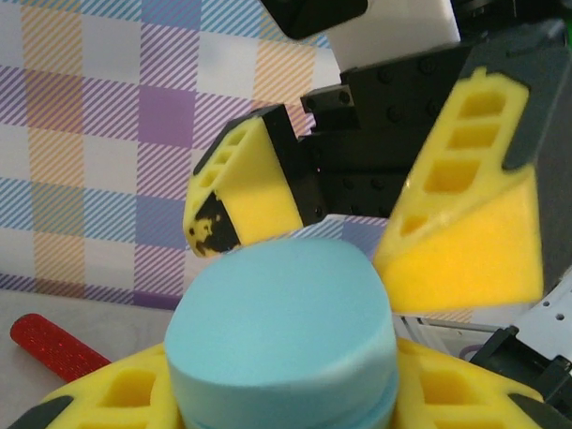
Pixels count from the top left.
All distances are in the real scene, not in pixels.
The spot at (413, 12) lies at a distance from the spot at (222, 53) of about 48.7 centimeters.
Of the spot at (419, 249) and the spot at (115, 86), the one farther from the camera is the spot at (115, 86).
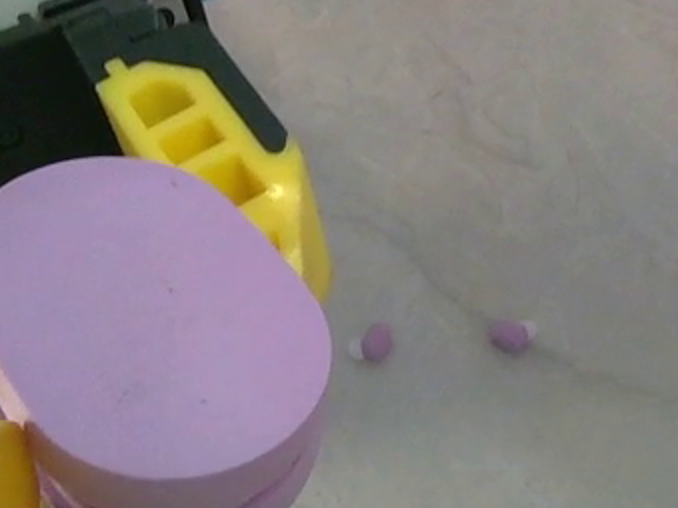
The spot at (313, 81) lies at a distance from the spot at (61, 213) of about 52.9 centimeters.
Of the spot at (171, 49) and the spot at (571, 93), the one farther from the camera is the spot at (571, 93).
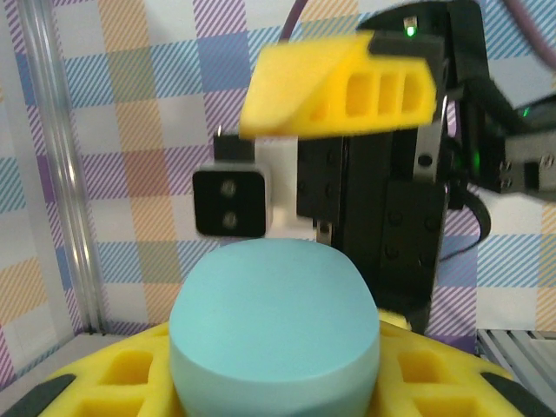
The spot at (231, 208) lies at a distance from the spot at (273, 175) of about 2.9 centimeters.
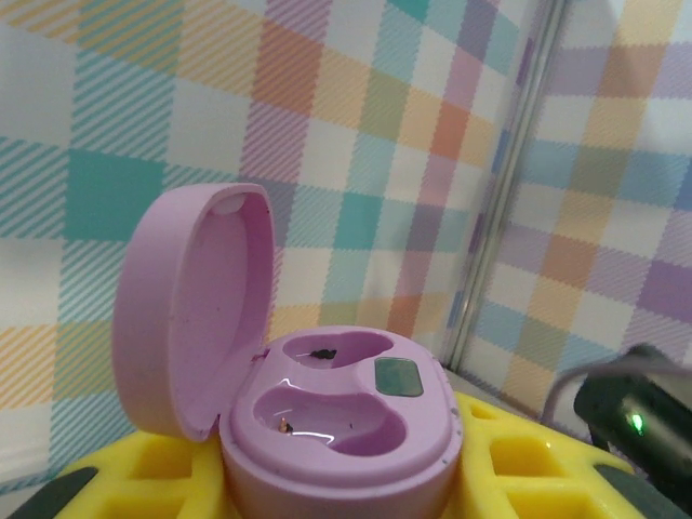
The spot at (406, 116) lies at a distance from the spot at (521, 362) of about 56.7 centimeters.
